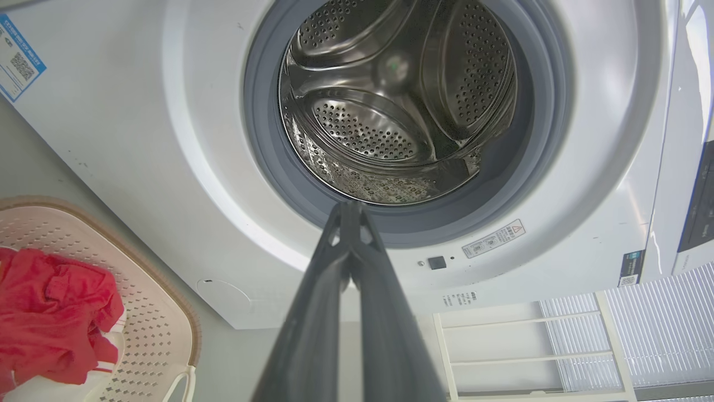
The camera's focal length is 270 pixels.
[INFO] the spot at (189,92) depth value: 314 mm
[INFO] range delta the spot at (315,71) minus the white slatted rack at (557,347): -1213 mm
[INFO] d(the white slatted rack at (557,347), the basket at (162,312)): 2428 mm
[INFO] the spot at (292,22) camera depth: 261 mm
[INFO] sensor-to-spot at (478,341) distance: 2055 mm
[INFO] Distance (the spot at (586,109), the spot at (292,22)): 298 mm
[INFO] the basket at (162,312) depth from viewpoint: 384 mm
